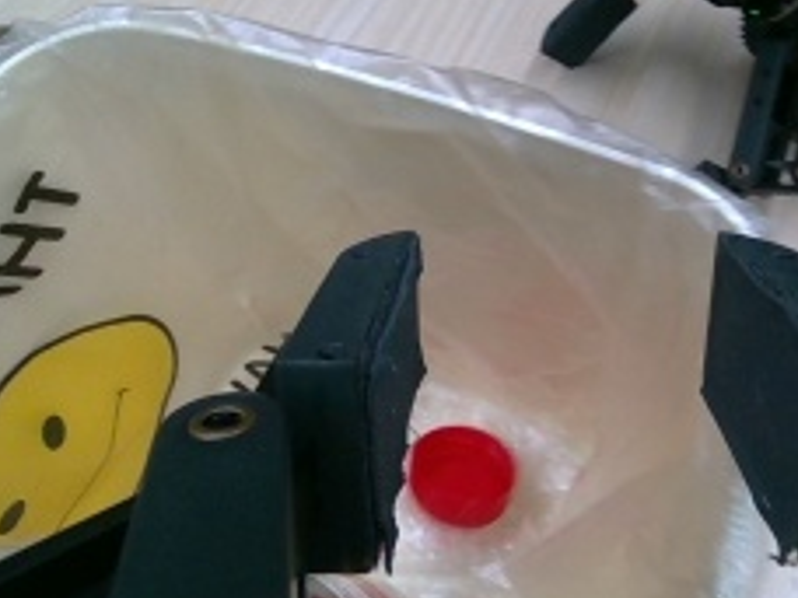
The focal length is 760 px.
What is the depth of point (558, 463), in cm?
24.1
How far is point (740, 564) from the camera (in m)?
0.094
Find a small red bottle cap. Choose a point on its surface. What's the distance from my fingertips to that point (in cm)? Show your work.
Where the fingertips would meet: at (569, 309), depth ~ 11.4 cm
Small red bottle cap: at (460, 477), depth ~ 23.3 cm
Forward = object depth - fingertip depth = 23.3 - 11.4 = 11.9 cm
Right of the fingertips ~ -2.3 cm
Down from the fingertips ~ 5.9 cm
Total distance = sqrt(forward**2 + right**2 + down**2) = sqrt(11.9**2 + (-2.3)**2 + 5.9**2) = 13.5 cm
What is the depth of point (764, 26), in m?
0.249
